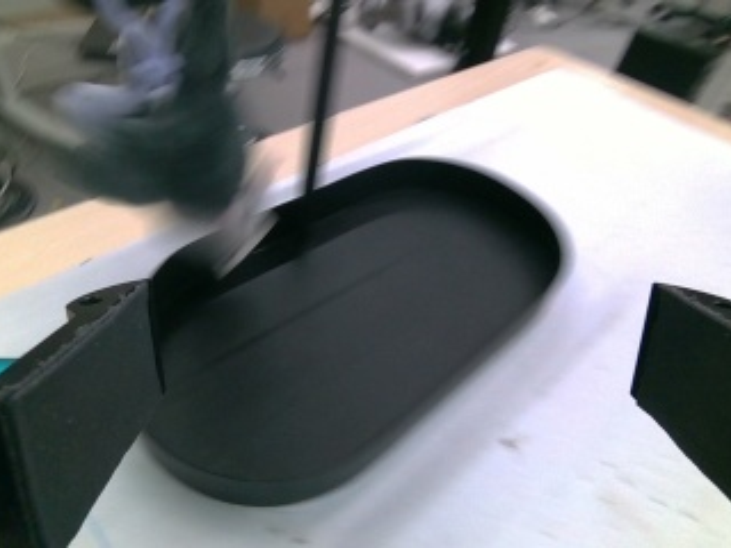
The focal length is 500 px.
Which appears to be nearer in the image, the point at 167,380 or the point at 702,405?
the point at 702,405

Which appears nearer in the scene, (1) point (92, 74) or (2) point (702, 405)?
(2) point (702, 405)

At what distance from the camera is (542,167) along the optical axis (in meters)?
0.455

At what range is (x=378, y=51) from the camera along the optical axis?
2.276 m

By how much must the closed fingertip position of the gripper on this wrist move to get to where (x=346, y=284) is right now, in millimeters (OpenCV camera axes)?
(-18, -1, 203)

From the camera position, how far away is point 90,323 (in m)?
0.068

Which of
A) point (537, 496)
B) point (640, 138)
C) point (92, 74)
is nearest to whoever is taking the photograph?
point (537, 496)

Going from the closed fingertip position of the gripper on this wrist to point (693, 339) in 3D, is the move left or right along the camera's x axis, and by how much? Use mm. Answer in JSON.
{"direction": "right", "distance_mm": 49}

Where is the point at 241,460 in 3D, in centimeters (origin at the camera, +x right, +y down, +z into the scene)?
(-5.8, 8.6, 22.7)

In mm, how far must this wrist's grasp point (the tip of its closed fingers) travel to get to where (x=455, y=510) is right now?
156

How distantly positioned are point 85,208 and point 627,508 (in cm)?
39.2

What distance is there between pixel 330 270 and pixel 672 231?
0.290 meters

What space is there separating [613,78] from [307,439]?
618 millimetres

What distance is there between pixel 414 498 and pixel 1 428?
208 millimetres

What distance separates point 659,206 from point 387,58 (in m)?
2.031

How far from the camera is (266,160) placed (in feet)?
1.420

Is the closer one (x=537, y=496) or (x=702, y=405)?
(x=702, y=405)

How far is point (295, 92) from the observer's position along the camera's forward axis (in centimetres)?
198.1

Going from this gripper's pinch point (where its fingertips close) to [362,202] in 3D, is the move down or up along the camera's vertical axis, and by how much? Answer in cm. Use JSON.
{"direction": "up", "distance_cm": 6.1}

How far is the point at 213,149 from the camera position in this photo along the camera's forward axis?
8.71 inches

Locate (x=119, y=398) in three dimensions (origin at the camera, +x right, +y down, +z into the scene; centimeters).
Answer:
(-3.7, 1.9, 7.3)

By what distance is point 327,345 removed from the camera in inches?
11.04

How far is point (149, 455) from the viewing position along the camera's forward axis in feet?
0.733

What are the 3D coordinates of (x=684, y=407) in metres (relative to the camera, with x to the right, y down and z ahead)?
(0.054, 0.023, 0.085)

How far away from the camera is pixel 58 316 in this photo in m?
0.270

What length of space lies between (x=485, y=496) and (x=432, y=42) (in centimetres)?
244.5

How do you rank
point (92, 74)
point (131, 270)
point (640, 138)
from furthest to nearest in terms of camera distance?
point (92, 74) > point (640, 138) > point (131, 270)
